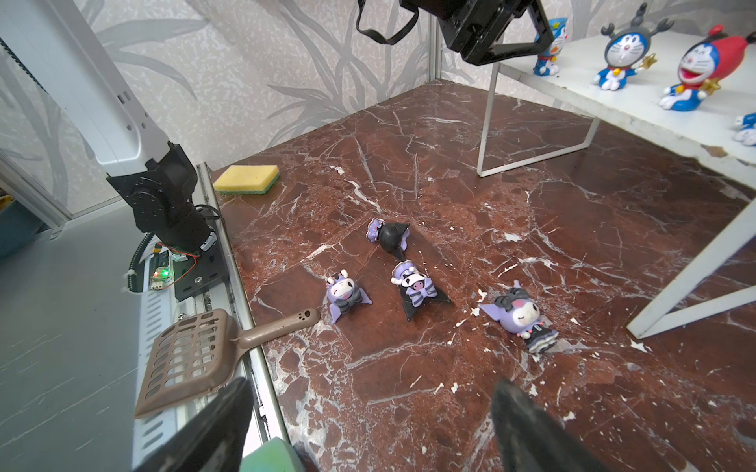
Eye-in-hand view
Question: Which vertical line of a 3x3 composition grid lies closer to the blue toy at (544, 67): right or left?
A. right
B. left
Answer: A

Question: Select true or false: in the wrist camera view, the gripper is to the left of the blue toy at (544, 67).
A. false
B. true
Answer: B

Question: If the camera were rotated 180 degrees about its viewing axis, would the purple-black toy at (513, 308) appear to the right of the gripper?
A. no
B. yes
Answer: A

